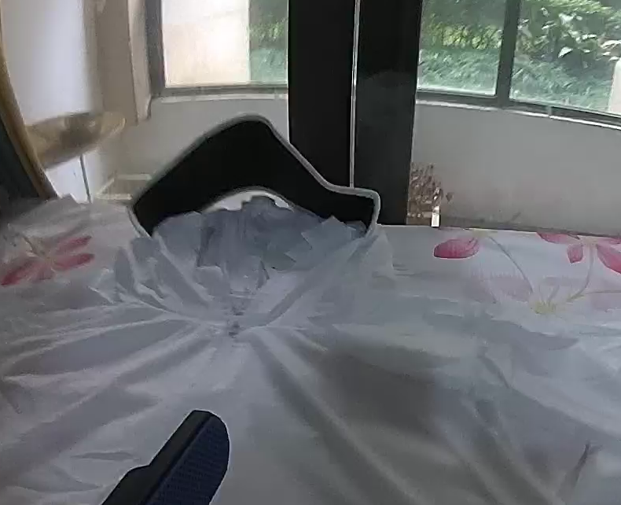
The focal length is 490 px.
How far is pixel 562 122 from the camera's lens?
5.193 feet

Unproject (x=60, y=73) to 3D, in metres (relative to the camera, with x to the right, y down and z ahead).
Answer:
(-0.998, -0.675, 1.610)

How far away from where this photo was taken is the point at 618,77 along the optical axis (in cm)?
154.7

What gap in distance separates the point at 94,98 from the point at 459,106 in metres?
1.472

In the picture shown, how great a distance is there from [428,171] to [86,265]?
1534 millimetres

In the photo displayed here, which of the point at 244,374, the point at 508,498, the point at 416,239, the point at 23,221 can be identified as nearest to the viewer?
the point at 508,498

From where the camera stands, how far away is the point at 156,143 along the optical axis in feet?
6.735

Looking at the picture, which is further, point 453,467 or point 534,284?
point 534,284

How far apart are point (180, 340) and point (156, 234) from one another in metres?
0.121

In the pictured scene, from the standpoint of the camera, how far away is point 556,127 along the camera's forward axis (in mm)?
1597

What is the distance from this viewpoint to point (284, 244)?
17.24 inches

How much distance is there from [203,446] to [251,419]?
186 millimetres

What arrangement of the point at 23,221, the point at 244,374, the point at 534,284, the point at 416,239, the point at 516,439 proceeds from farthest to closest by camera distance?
1. the point at 23,221
2. the point at 416,239
3. the point at 534,284
4. the point at 244,374
5. the point at 516,439

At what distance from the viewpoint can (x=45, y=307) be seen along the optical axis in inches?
15.47

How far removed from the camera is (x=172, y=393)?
0.978 feet

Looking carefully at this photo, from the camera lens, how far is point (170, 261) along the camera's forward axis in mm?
393

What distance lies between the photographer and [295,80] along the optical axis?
0.469 metres

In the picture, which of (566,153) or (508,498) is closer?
(508,498)

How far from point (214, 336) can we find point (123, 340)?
0.072m

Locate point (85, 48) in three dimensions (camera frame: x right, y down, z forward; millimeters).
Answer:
(-957, -812, 1710)

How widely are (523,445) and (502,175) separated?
65.97 inches

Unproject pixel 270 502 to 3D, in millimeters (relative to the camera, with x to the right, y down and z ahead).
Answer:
(-27, 128, 231)

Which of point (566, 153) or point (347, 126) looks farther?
point (566, 153)
